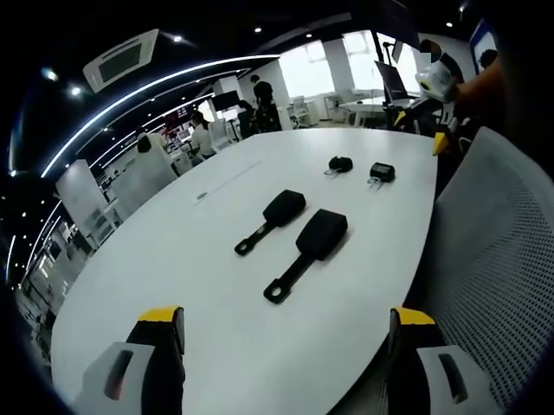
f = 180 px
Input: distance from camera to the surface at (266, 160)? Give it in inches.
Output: 25.3 inches
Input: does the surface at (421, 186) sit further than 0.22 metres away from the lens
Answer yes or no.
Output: Yes
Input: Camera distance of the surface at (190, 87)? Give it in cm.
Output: 404.9 centimetres
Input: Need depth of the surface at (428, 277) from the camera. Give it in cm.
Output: 18.3 centimetres
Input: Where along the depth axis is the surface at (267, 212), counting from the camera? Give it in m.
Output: 0.333 metres
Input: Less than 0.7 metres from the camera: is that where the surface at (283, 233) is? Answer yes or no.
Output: Yes
